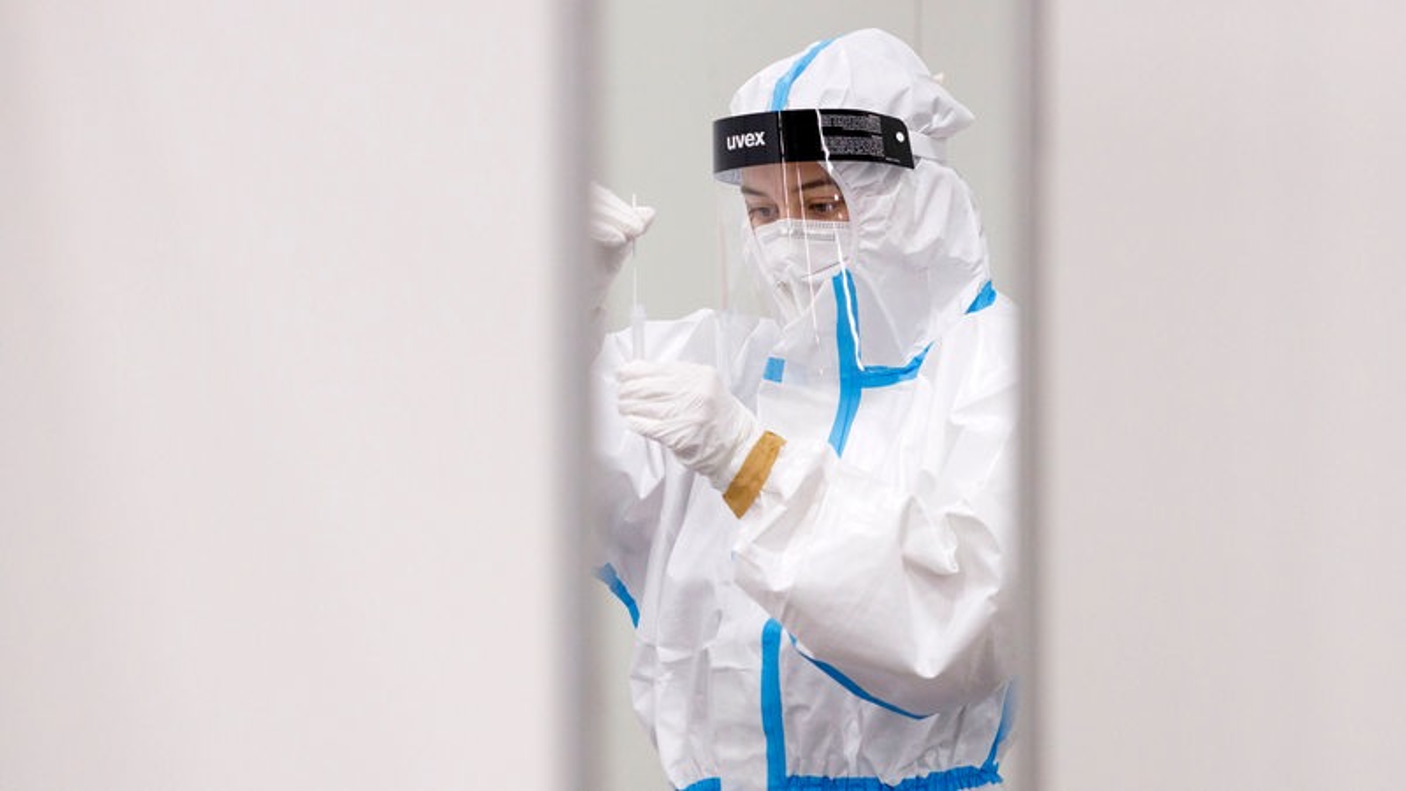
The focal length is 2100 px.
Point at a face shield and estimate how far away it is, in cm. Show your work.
Position in the image: (802, 222)
Opposite edges: (798, 373), (805, 109)
Apparent size = √((805 - 798)² + (373 - 109)²) = 264 px
True size ≈ 27.7 cm
Distance = focal length · true size / apparent size = 2100 · 27.7 / 264 = 220.3 cm
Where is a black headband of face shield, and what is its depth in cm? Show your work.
Position in the image: (807, 139)
Opposite edges: (714, 143), (907, 136)
Apparent size = √((907 - 714)² + (143 - 136)²) = 193 px
True size ≈ 19.8 cm
Distance = focal length · true size / apparent size = 2100 · 19.8 / 193 = 215.4 cm
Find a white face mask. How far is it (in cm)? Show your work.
Position in the image: (798, 259)
Opposite edges: (765, 283), (846, 222)
Apparent size = √((846 - 765)² + (283 - 222)²) = 101 px
True size ≈ 10.7 cm
Distance = focal length · true size / apparent size = 2100 · 10.7 / 101 = 222.5 cm
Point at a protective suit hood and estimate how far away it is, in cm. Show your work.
Position in the image: (890, 199)
Opposite edges: (844, 37), (928, 347)
Apparent size = √((928 - 844)² + (347 - 37)²) = 321 px
True size ≈ 34.2 cm
Distance = focal length · true size / apparent size = 2100 · 34.2 / 321 = 223.7 cm
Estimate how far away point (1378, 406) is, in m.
1.64
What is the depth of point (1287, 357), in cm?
161.8
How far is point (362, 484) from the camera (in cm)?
139.0
